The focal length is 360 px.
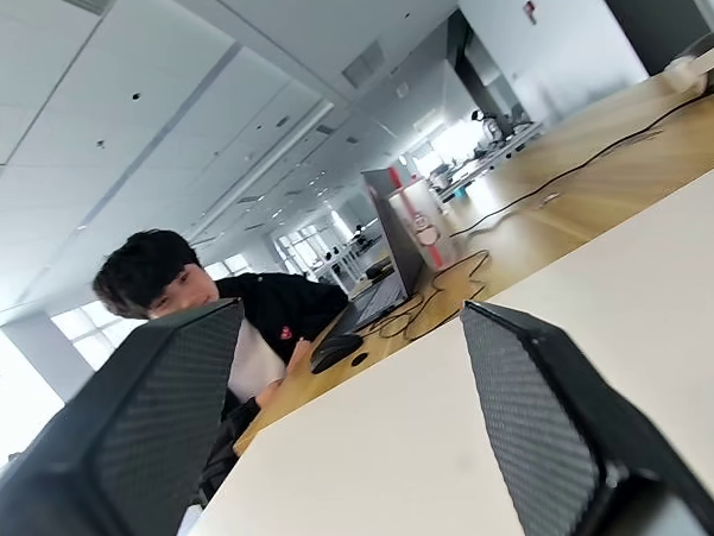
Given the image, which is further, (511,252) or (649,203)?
(511,252)

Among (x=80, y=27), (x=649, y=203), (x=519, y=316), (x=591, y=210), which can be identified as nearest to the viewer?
(x=519, y=316)

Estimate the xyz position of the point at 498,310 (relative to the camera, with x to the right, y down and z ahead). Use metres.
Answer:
(0.033, 0.010, 0.083)

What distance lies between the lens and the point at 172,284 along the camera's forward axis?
32.38 inches

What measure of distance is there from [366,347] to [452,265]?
0.746ft

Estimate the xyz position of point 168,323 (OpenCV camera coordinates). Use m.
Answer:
(-0.038, 0.011, 0.073)

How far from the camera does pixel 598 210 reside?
0.441 m

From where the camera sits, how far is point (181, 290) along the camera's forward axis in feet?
2.719

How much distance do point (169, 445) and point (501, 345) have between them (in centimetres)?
6.7

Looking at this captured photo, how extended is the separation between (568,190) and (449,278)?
240 millimetres

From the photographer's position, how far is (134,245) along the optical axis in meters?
0.835

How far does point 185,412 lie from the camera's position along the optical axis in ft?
0.225

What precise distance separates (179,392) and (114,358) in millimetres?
13

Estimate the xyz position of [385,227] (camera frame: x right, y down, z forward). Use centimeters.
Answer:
(5.0, -7.0, 63.1)

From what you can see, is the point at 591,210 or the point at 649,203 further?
the point at 591,210

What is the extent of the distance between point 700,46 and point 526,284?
49.6cm

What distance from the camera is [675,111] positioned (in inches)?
22.91

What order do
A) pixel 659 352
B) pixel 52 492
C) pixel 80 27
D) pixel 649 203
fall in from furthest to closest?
pixel 80 27 > pixel 649 203 > pixel 659 352 > pixel 52 492

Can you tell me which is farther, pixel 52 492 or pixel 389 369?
pixel 389 369

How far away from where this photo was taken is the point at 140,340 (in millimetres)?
68

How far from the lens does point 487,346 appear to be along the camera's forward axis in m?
0.083

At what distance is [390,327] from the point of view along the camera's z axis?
0.586m

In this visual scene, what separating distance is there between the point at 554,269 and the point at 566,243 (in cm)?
6.6
